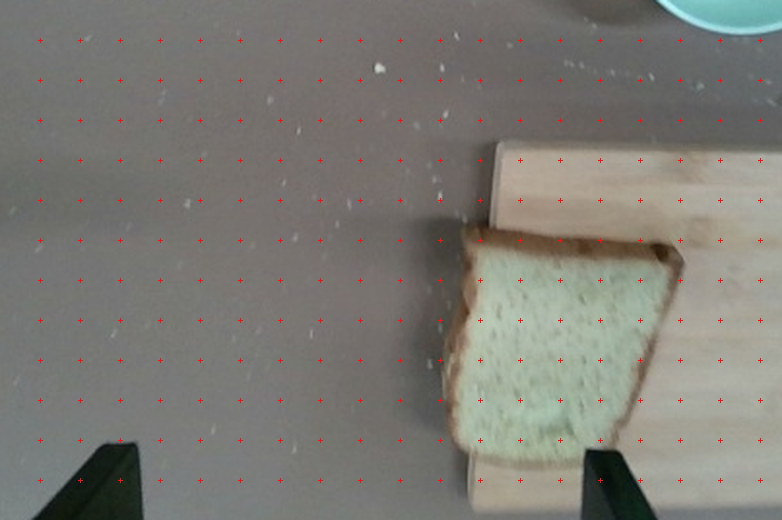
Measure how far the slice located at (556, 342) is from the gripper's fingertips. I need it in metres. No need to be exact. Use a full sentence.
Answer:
The slice located at (556, 342) sits 0.25 m from the gripper's fingertips.
